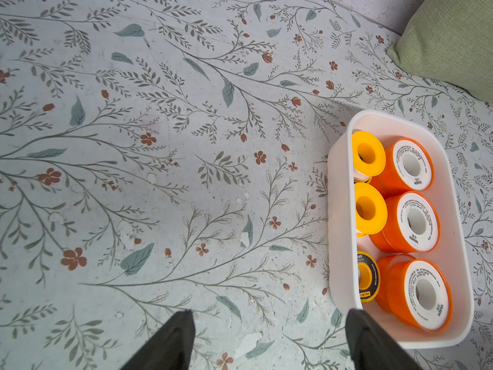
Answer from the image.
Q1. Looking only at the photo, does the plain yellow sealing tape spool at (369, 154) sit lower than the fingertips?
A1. No

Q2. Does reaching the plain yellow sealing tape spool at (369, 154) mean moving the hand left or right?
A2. Right

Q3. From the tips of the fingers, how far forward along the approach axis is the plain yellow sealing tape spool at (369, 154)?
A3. 8.7 inches

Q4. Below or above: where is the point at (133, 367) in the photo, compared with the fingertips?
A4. Below

